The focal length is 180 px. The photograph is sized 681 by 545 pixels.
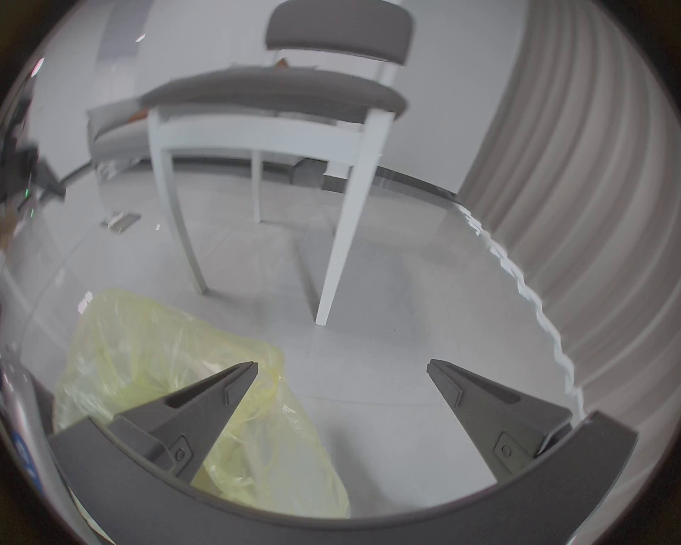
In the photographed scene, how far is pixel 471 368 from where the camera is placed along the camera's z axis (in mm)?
331
